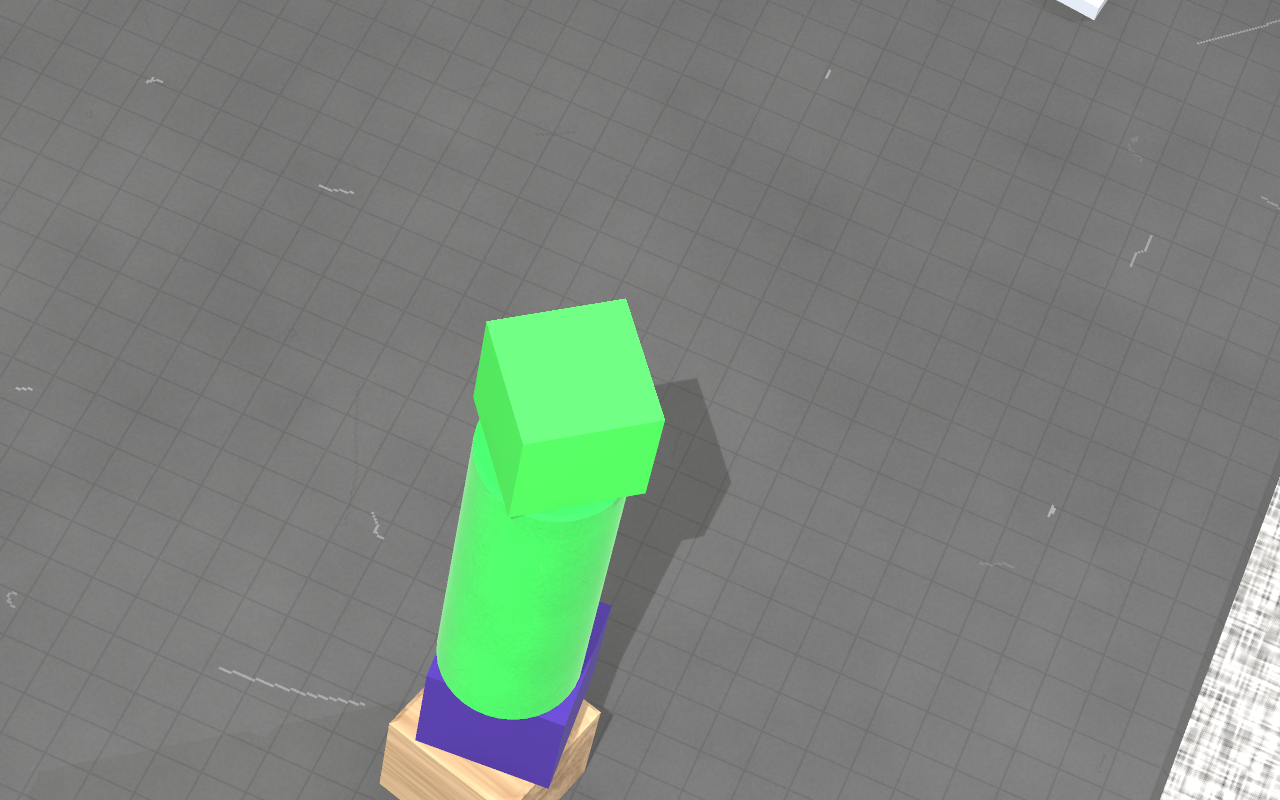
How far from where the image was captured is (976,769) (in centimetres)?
75.4

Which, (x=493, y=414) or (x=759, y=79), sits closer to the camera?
(x=493, y=414)

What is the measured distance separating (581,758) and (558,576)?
0.109 m

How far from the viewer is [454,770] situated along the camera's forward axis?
0.704m

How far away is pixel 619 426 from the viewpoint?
59.3 centimetres

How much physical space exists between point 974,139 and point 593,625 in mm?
207

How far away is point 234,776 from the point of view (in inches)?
28.76

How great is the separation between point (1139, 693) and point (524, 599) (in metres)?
0.189

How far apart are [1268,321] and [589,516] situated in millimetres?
269

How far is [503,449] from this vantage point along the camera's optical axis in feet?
1.983

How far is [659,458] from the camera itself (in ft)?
2.575

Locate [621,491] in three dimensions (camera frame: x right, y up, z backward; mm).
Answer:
(-3, -16, -613)

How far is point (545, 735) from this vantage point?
686 mm

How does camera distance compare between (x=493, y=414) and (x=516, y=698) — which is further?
(x=516, y=698)

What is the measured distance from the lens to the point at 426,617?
0.756 m

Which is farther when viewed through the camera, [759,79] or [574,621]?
[759,79]

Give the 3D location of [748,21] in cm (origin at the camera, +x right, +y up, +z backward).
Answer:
(2.7, 9.3, -85.3)

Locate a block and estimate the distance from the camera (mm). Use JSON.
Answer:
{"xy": [567, 407], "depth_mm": 594}
